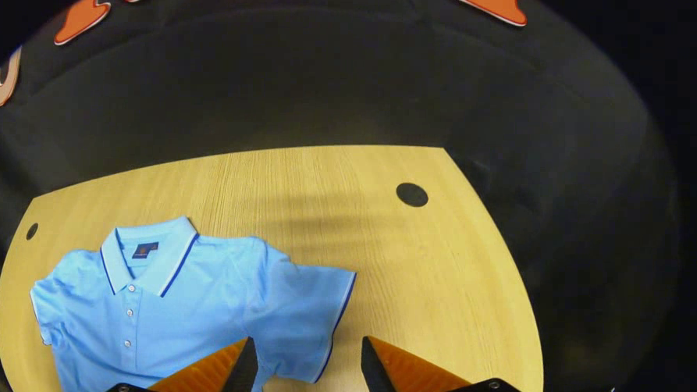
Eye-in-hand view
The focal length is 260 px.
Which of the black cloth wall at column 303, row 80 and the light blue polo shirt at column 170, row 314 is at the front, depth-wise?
light blue polo shirt
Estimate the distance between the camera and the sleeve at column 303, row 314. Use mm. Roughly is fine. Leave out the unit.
221
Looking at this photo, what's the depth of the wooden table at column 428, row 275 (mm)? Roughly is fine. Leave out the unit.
273
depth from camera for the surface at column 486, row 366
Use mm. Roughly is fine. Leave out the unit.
187
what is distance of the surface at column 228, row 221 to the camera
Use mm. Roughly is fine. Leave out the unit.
301
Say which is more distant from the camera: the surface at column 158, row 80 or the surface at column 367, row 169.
surface at column 367, row 169
